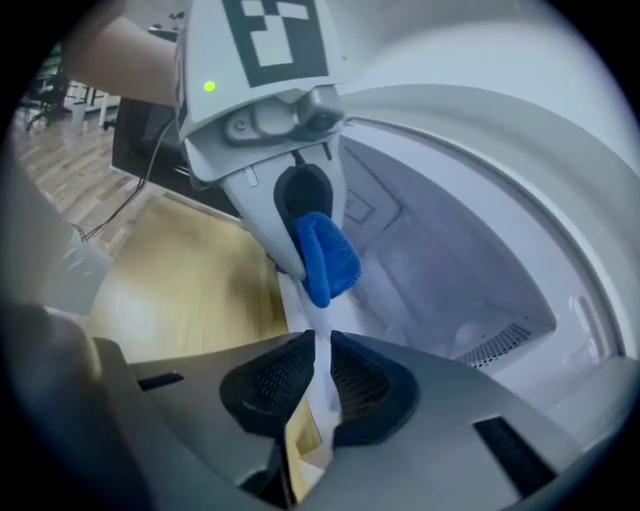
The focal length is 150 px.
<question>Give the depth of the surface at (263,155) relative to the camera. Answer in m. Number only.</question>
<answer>0.096</answer>
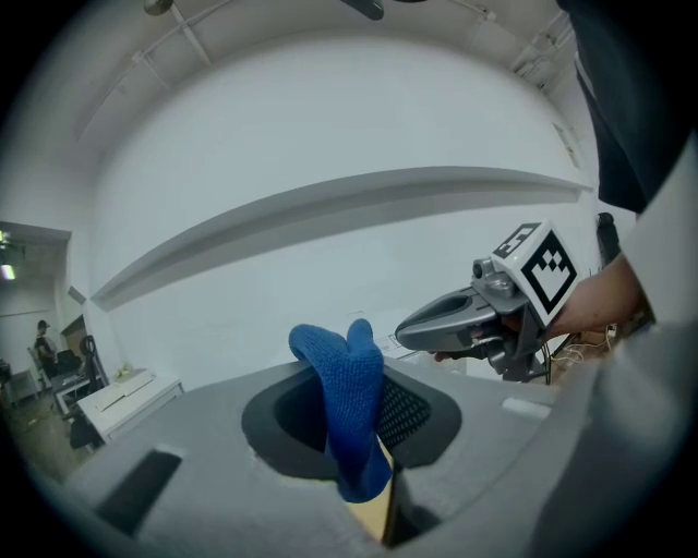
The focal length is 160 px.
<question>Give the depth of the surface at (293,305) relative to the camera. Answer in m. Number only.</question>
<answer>0.687</answer>
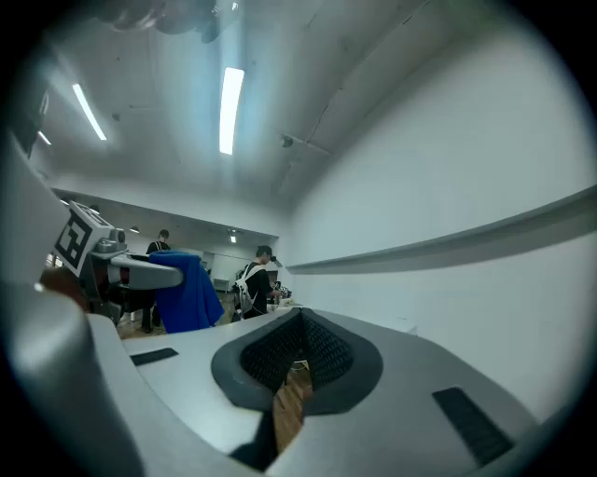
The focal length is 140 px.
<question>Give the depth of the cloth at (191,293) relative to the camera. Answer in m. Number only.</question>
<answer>0.163</answer>
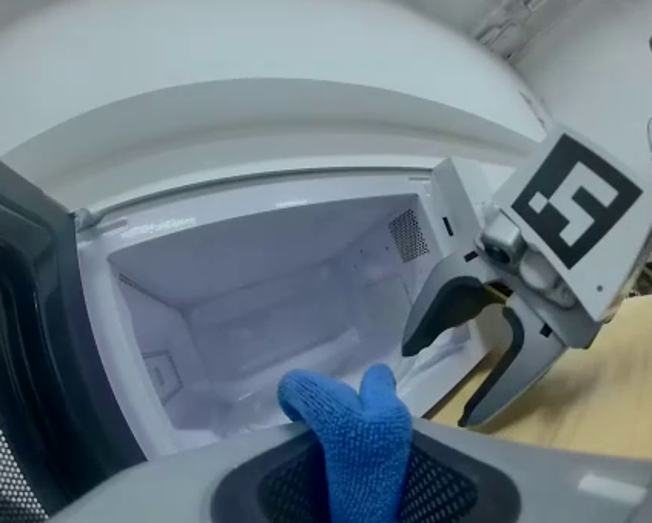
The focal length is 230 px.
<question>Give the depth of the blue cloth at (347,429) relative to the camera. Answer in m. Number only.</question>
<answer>0.061</answer>
